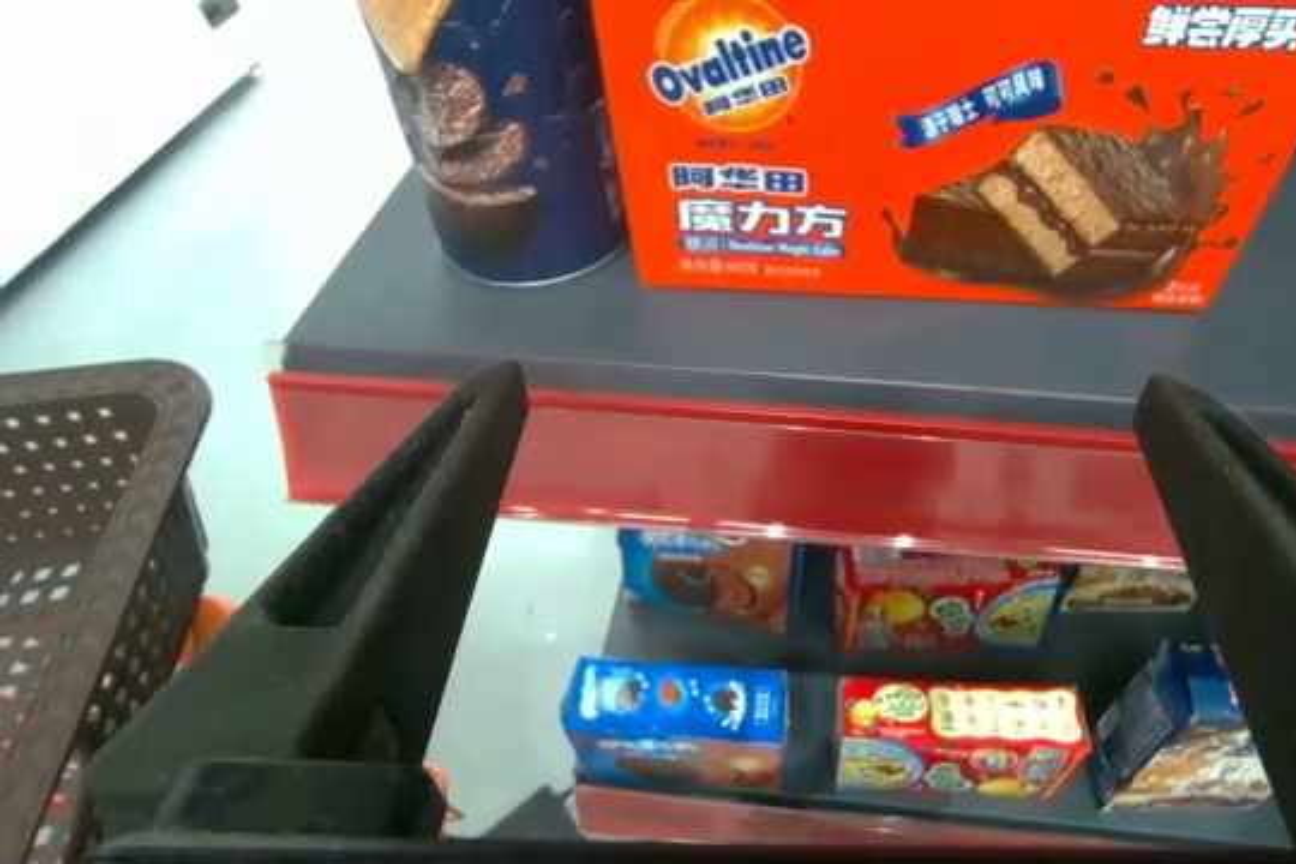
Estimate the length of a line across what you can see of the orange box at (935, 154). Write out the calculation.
True span ≈ 17.7 cm
Edge pixels: (618, 154), (1290, 154)
Apparent span = 1290 - 618 = 672 px
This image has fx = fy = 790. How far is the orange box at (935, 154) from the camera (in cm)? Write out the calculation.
Depth = focal length * true span / apparent span = 790 * 17.7 / 672 = 20.8 cm
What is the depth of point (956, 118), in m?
0.20
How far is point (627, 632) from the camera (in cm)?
61.0
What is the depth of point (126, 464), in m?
0.32
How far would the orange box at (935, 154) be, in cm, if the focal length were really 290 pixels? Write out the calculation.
Depth = focal length * true span / apparent span = 290 * 17.7 / 672 = 7.6 cm
